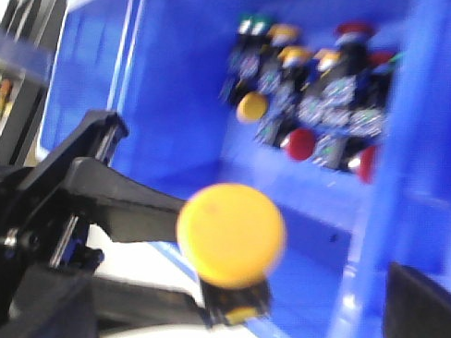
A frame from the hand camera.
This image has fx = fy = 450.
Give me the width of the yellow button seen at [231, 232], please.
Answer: 33mm.
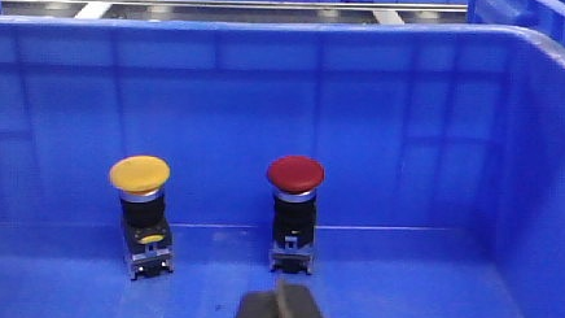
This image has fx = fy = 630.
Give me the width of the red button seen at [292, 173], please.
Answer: 36mm.
